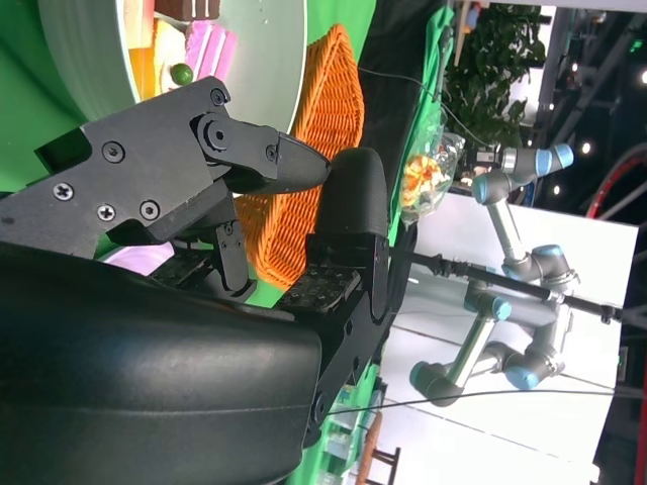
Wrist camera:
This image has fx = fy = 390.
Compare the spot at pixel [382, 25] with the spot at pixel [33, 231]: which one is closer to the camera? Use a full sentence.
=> Of the spot at pixel [382, 25] and the spot at pixel [33, 231], nearest the camera position is the spot at pixel [33, 231].
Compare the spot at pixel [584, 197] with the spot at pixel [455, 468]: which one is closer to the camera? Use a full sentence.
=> Of the spot at pixel [584, 197] and the spot at pixel [455, 468], nearest the camera position is the spot at pixel [455, 468].
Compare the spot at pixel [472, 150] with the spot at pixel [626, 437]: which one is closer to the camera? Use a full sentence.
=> Of the spot at pixel [472, 150] and the spot at pixel [626, 437], nearest the camera position is the spot at pixel [472, 150].
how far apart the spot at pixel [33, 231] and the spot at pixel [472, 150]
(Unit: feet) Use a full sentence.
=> The vector from the spot at pixel [33, 231] to the spot at pixel [472, 150] has a length of 4.0 feet.
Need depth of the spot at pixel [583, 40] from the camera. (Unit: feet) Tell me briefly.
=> The depth of the spot at pixel [583, 40] is 14.1 feet.
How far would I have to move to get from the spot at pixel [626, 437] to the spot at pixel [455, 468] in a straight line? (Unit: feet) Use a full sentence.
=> A straight line from the spot at pixel [626, 437] to the spot at pixel [455, 468] would be 6.7 feet long.
